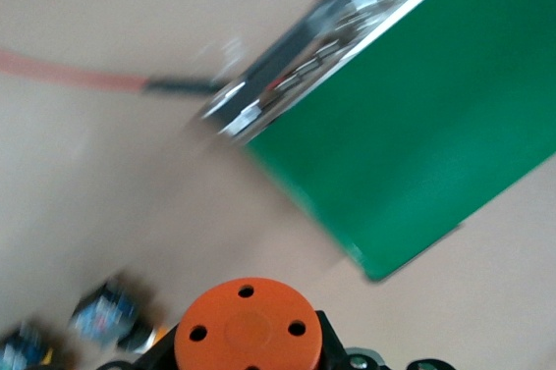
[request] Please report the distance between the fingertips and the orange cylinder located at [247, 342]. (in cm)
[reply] 4.7 cm.
